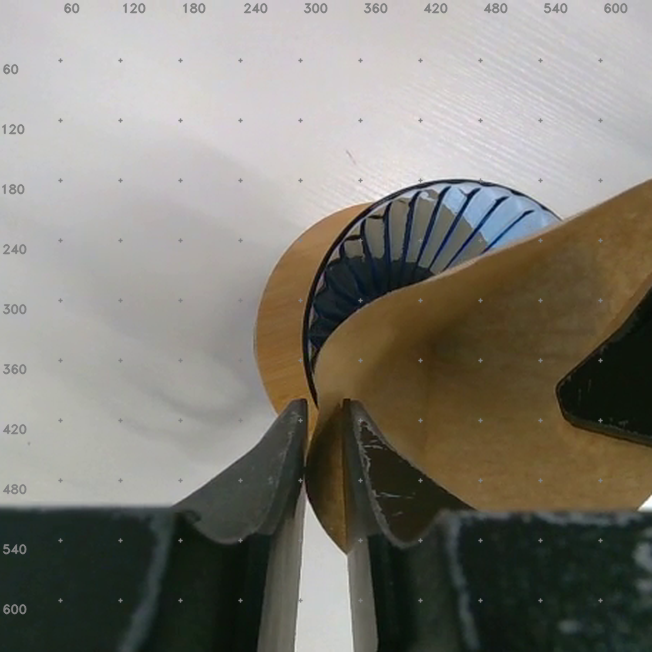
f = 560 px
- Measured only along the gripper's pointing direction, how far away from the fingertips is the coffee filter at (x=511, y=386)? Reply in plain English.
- Depth-wise, along the approach, the coffee filter at (x=511, y=386) lies in front of the fingers by 1.0 cm.
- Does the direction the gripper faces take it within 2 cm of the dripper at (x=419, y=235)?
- no
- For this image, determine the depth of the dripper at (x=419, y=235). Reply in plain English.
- In camera coordinates, the dripper at (x=419, y=235) has a depth of 17.6 cm.
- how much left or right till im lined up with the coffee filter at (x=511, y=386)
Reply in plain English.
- Measured sideways from the fingers, the position of the coffee filter at (x=511, y=386) is 5.3 cm to the right.
